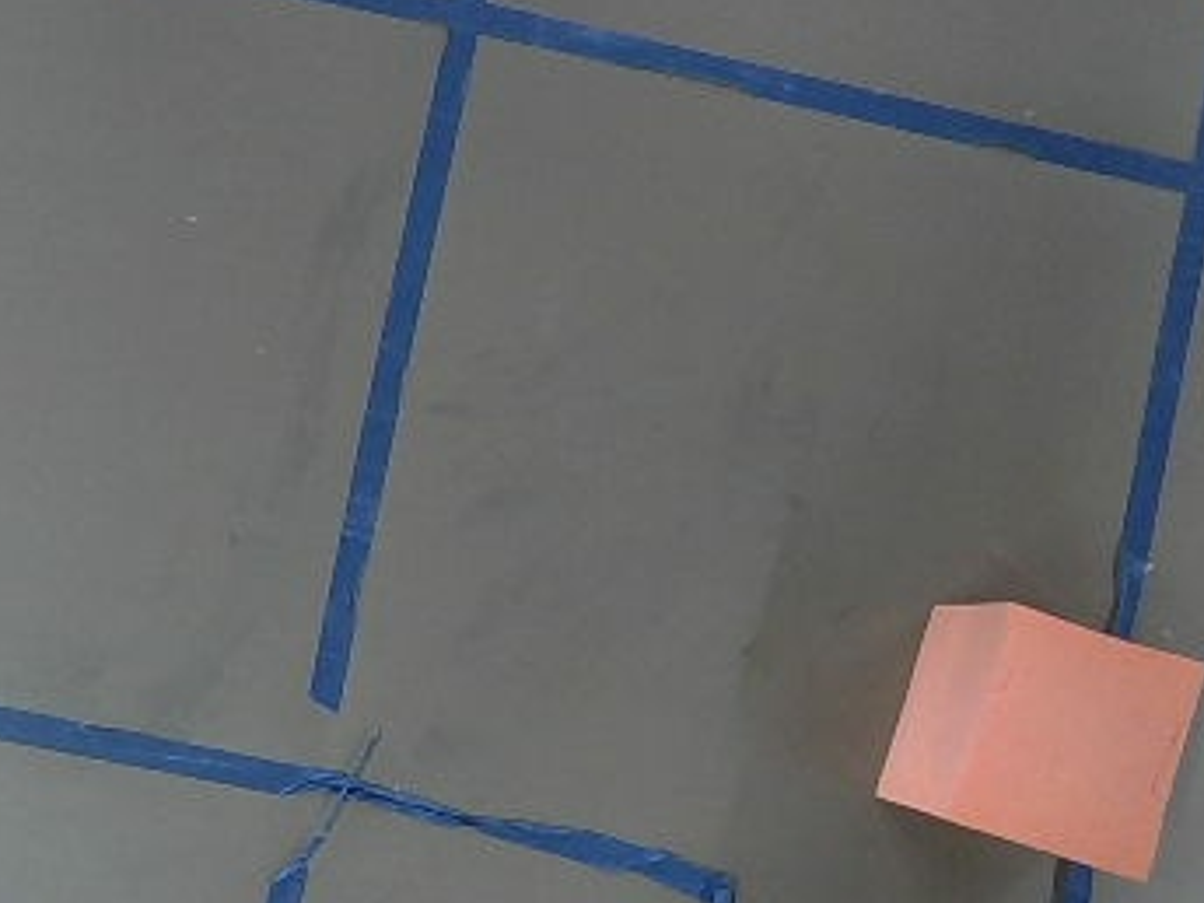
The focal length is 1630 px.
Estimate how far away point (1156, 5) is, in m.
0.503
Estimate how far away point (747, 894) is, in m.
0.496
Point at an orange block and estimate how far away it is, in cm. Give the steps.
Pixel: (1041, 729)
Edge pixels: (908, 690), (1175, 773)
Size in pixels = sqrt((1175 - 908)^2 + (773 - 690)^2) = 280 px
Real size ≈ 7.7 cm
Distance from the camera = focal length * real size / size in pixels = 1630 * 7.7 / 280 = 44.8 cm
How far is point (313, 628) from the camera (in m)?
0.490
